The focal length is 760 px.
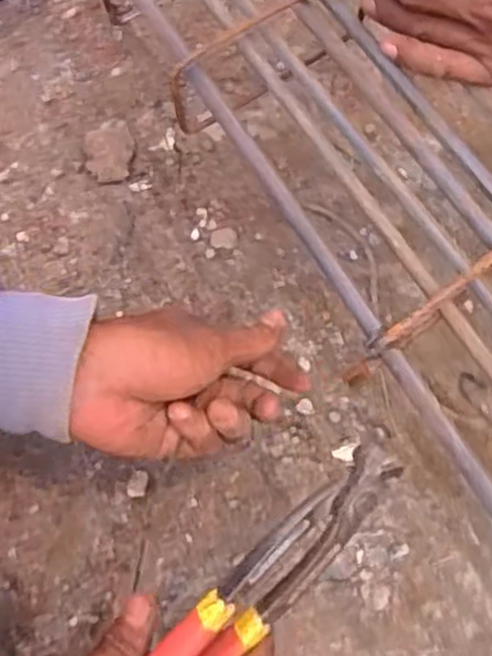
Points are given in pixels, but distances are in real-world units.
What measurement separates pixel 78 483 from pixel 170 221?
0.199 metres

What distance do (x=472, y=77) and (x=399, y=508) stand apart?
0.308m

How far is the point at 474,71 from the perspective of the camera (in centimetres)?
37.5

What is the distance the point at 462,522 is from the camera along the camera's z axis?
562mm

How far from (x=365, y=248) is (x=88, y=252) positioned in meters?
0.216

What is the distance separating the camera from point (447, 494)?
56.2cm

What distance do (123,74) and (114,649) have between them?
0.430m

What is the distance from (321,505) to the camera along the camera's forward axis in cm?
37.7

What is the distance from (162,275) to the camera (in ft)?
1.941

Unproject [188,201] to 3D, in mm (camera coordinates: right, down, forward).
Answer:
(-46, -104, 602)

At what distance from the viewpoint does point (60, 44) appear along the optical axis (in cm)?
63.6

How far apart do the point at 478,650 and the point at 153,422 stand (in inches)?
10.68

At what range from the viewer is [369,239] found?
0.588 meters

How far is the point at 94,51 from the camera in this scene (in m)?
0.636

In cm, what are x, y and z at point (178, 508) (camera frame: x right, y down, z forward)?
(-4.6, 11.6, 56.1)

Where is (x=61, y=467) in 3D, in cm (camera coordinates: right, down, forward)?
(-13.0, 9.1, 57.1)

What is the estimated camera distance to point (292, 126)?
1.996ft
